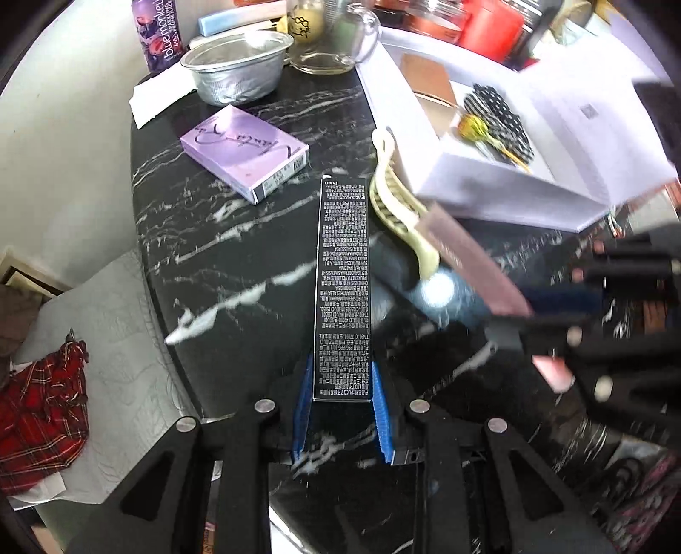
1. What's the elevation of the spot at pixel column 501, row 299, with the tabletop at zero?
Its height is 44 millimeters.
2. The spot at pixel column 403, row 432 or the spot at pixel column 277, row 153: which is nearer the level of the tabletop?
It's the spot at pixel column 277, row 153.
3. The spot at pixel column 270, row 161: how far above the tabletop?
Its height is 16 millimeters.
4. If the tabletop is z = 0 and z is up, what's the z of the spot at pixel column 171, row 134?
It's 0 millimeters up.
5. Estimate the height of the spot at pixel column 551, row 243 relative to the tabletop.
Its height is 0 millimeters.
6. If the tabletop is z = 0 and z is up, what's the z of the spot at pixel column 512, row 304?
It's 44 millimeters up.
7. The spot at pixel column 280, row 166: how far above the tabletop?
Its height is 15 millimeters.
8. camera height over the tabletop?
It's 134 millimeters up.
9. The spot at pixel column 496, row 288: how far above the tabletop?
It's 45 millimeters up.
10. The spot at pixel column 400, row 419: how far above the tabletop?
Its height is 53 millimeters.
